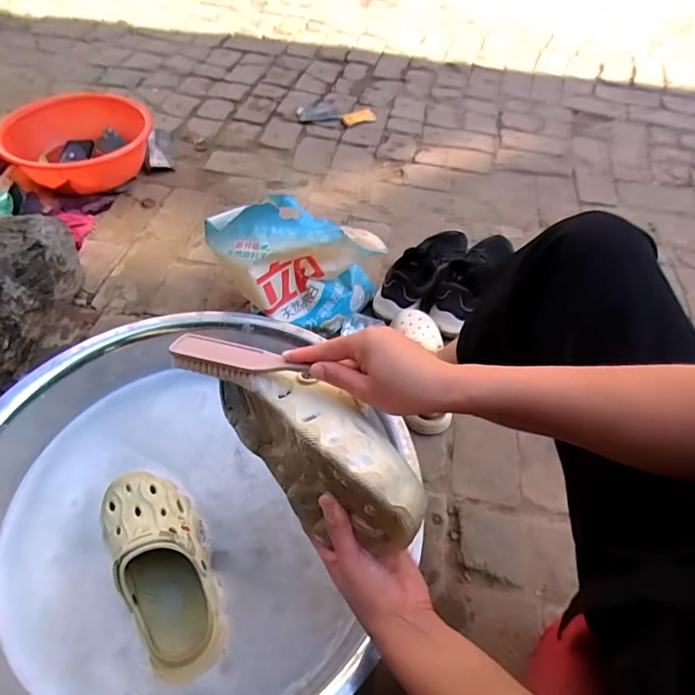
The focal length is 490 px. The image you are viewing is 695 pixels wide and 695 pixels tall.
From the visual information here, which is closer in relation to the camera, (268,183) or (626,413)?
(626,413)

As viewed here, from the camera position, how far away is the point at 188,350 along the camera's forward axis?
47.0 cm

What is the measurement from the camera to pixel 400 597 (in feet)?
1.30

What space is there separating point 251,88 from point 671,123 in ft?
4.67

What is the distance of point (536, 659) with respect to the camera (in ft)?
2.00

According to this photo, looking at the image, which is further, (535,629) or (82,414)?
(82,414)

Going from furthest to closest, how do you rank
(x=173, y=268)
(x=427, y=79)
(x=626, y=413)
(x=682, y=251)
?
(x=427, y=79) → (x=682, y=251) → (x=173, y=268) → (x=626, y=413)

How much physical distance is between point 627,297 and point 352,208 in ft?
2.94

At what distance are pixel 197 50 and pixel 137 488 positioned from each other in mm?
1742

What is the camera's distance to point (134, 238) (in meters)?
1.19

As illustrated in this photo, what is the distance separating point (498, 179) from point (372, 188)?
0.37 meters

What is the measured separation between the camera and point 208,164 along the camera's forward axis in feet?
4.60

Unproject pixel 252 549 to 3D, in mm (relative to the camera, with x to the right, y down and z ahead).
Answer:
(-134, 286, 689)

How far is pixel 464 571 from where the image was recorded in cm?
73.8

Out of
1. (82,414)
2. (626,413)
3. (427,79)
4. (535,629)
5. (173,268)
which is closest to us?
(626,413)

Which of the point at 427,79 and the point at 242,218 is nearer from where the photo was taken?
the point at 242,218

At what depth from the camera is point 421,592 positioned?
410 mm

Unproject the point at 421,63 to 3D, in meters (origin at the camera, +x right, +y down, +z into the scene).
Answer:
(0.285, -1.092, 1.879)

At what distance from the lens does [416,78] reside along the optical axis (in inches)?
67.42

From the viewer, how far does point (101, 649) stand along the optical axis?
590mm

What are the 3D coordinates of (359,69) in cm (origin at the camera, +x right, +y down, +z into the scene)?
(4.4, -98.6, 173.2)

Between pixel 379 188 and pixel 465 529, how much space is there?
3.058 ft

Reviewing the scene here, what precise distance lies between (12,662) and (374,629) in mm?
463
